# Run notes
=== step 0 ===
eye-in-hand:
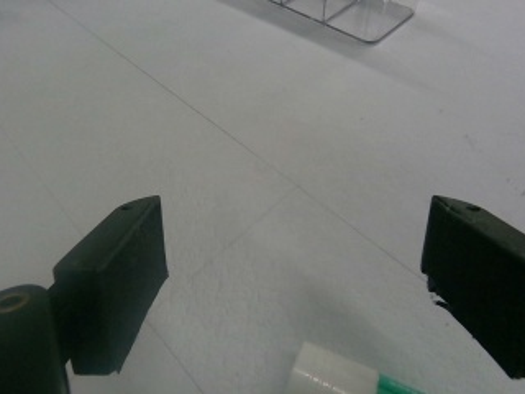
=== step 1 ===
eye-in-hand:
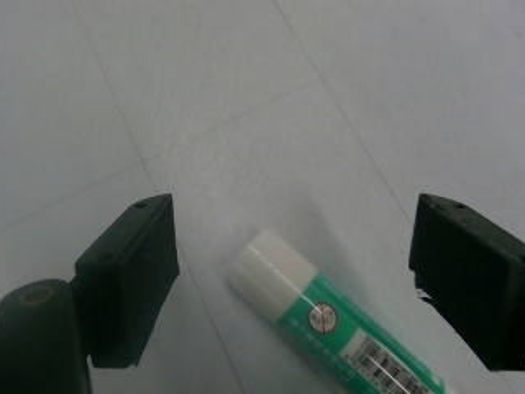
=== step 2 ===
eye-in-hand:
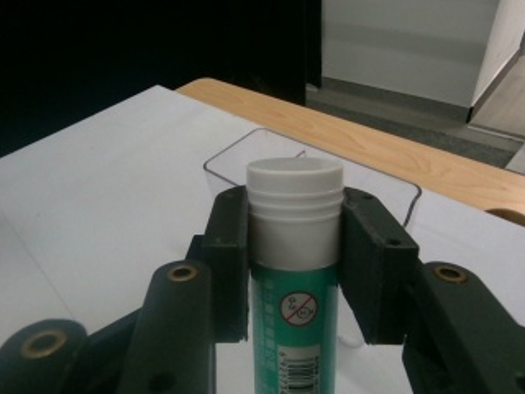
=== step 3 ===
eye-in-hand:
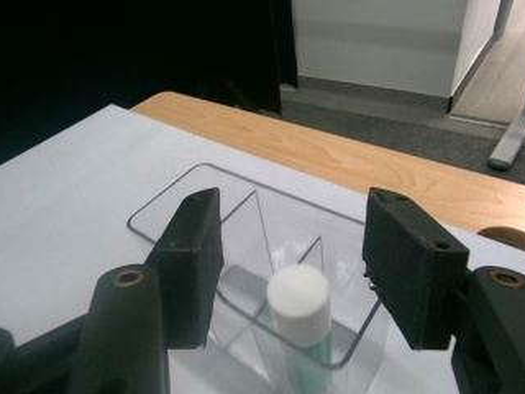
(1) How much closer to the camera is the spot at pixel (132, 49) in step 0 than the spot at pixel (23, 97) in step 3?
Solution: 0.619 meters.
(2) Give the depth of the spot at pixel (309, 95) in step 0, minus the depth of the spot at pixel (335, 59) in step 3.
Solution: -1.492 meters.
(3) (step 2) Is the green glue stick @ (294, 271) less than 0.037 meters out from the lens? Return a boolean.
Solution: False
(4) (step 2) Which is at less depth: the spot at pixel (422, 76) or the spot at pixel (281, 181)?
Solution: The spot at pixel (281, 181).
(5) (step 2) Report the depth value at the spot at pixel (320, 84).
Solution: 1.941 meters.
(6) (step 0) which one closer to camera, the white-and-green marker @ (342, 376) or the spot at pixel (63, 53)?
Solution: The white-and-green marker @ (342, 376).
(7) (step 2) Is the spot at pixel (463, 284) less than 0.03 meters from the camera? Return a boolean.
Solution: False
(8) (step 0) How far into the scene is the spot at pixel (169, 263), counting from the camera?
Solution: 0.167 meters.
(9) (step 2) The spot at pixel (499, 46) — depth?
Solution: 1.531 meters.
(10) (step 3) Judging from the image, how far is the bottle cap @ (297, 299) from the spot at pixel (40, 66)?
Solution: 1.020 meters.
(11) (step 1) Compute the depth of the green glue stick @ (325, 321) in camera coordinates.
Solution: 0.124 meters.
